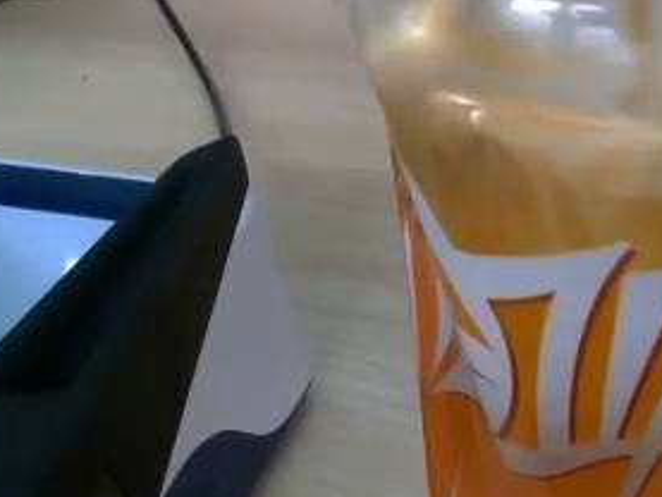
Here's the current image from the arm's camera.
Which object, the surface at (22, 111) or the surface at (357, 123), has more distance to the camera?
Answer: The surface at (22, 111).
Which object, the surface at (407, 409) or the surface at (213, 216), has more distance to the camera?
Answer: The surface at (407, 409).
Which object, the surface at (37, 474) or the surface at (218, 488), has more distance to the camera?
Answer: The surface at (218, 488).
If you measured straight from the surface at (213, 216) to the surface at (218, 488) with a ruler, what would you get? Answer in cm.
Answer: 9.7 cm.
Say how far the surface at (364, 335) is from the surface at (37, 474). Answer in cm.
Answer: 17.4 cm.
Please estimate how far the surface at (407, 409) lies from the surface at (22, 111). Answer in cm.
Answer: 26.0 cm.
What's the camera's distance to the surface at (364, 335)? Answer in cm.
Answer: 24.5 cm.
